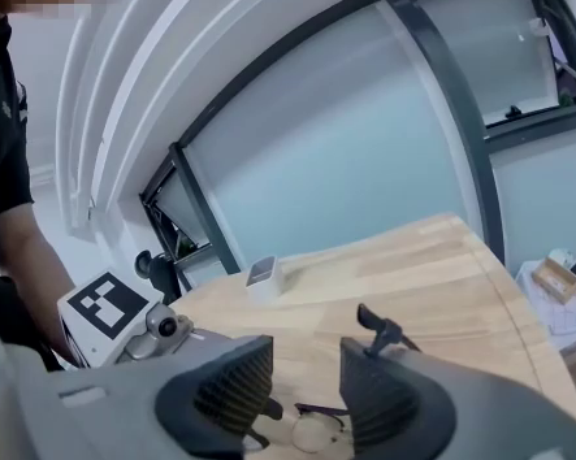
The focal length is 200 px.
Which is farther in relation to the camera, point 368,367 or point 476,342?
point 476,342

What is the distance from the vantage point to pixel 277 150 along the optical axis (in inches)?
45.70

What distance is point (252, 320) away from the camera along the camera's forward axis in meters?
0.471

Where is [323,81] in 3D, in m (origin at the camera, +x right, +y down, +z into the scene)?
(0.172, -0.793, 0.900)

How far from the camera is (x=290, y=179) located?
1.185 m

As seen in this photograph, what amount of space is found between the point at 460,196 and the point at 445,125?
14.03 inches

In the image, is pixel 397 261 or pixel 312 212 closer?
pixel 397 261

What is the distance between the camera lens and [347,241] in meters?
1.135

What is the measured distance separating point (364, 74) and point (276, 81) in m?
0.504

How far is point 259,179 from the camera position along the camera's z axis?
1296mm

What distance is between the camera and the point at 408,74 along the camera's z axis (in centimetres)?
70.1

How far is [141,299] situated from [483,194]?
1.127 metres

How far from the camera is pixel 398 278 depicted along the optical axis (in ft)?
1.142

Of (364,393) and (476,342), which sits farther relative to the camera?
(476,342)

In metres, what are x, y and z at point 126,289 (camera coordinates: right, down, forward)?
(-0.149, 0.052, 0.150)

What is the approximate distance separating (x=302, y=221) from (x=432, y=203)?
754mm

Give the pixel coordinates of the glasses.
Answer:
[314, 420]

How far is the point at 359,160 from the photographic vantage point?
3.143 ft
